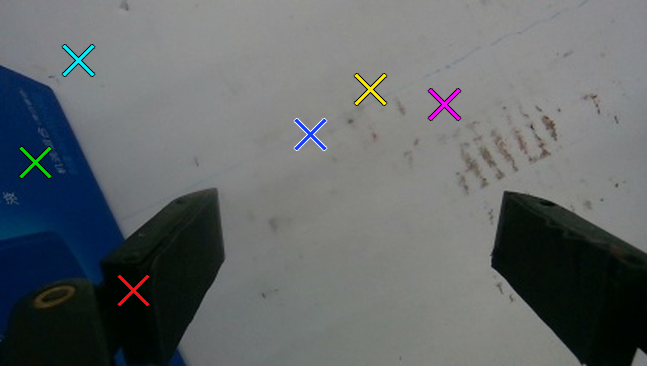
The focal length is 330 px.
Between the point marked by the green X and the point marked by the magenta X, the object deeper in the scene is the point marked by the magenta X.
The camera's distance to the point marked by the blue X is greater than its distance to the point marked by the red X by 13.9 centimetres.
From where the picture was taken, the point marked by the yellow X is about 20.1 centimetres away.
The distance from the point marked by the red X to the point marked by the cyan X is 19.6 centimetres.
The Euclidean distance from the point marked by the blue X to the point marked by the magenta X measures 8.5 centimetres.
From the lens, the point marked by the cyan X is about 19.4 centimetres away.
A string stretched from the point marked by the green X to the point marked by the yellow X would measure 17.5 centimetres.
